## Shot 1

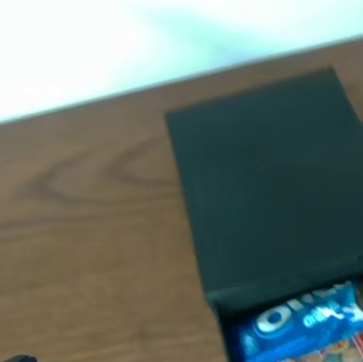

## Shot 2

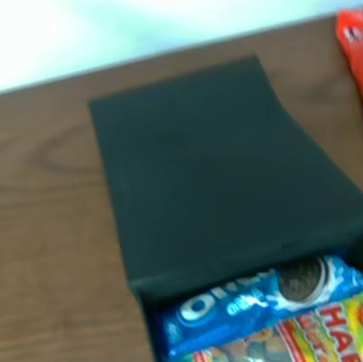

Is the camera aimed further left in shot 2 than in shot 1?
no

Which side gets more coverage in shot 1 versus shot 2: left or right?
left

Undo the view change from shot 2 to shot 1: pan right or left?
right

